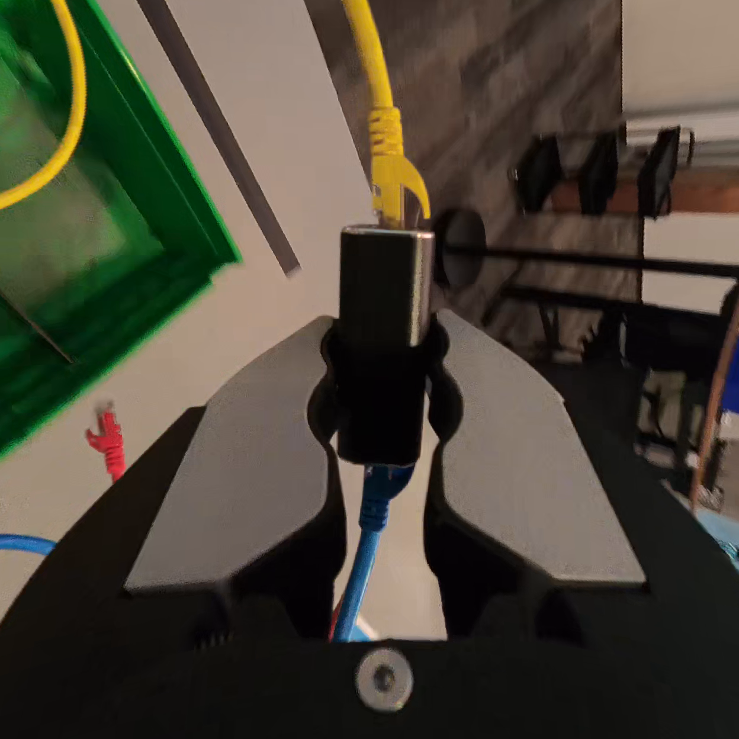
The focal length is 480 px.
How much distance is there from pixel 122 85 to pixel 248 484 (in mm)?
347

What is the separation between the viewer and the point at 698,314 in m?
2.069

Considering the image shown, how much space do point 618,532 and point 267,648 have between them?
0.050 meters

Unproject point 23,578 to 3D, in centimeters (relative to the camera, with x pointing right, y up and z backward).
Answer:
(-30.0, -18.2, -44.3)

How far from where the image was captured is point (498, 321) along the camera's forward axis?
2.671 m

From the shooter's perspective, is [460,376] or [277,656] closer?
[277,656]

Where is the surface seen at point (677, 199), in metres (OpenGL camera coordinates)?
(1.634, 0.895, -2.397)

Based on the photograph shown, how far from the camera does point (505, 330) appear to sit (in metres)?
2.765

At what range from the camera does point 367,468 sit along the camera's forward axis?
0.126 metres

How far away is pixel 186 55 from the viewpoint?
16.56 inches

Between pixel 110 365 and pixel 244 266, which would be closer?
pixel 110 365

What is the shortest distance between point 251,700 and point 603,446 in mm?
66

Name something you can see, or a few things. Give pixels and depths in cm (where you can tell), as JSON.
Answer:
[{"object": "small black switch", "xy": [384, 344], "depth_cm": 11.3}, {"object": "blue cord", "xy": [367, 553]}]

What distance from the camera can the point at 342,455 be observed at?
12.1 cm

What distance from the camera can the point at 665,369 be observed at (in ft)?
8.777

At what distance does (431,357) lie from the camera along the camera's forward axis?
126 mm

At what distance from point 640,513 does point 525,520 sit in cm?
1.8

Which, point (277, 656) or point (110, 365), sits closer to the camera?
point (277, 656)
